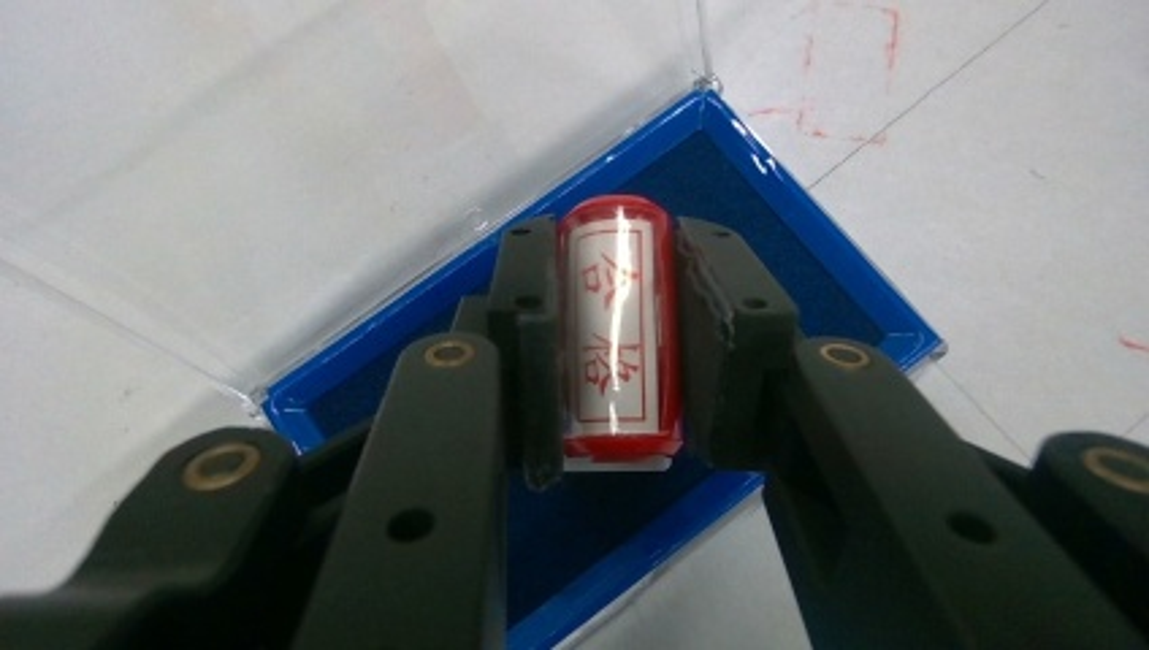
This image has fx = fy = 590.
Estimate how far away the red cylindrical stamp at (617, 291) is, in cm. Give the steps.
Actual span ≈ 4.4 cm
Endpoints: (615, 195), (623, 461)
Span in pixels = √((623 − 615)² + (461 − 195)²) = 266 px
Distance = focal length × actual span ÷ span in pixels = 590 × 4.4 ÷ 266 = 9.8 cm
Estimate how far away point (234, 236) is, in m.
0.162
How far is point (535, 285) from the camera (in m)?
0.090
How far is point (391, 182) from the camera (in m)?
0.163
